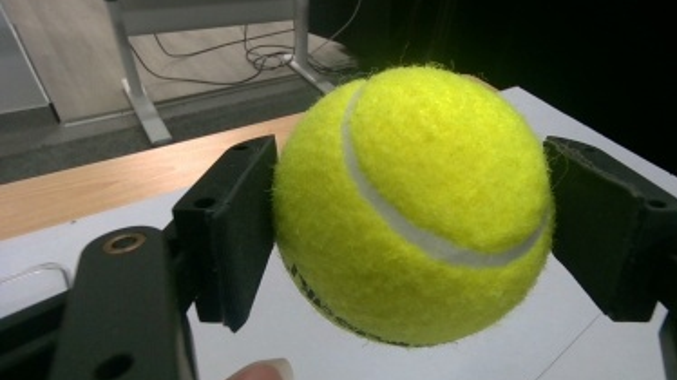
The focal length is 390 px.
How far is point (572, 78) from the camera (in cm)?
118.2
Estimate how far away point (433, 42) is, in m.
1.58
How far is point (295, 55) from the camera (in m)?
2.03
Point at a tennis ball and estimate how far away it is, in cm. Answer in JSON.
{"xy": [413, 201], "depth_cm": 6.4}
